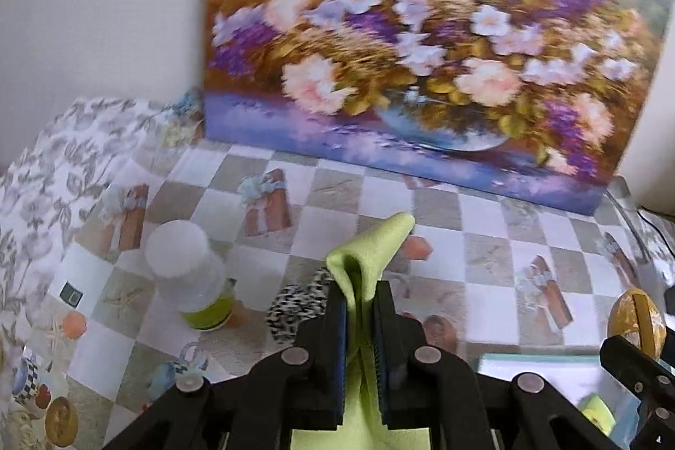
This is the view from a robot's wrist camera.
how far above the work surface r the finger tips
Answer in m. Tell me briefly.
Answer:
The fingertips are 0.175 meters off the work surface.
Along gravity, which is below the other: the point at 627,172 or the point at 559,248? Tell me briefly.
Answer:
Of the point at 627,172 and the point at 559,248, the point at 559,248 is lower.
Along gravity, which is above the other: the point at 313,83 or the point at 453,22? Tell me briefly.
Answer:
Of the point at 313,83 and the point at 453,22, the point at 453,22 is higher.
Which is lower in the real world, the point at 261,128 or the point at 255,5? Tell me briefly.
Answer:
The one that's lower is the point at 261,128.
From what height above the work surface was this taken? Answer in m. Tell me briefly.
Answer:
The camera is 0.296 meters above the work surface.
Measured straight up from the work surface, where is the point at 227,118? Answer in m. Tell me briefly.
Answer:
The point at 227,118 is 0.036 meters above the work surface.
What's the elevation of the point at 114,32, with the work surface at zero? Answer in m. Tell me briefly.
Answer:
Measured up from the work surface, the point at 114,32 is at 0.130 meters.
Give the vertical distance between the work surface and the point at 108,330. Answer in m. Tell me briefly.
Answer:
Measured up from the work surface, the point at 108,330 is at 0.000 meters.
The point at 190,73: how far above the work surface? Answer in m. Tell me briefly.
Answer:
The point at 190,73 is 0.054 meters above the work surface.
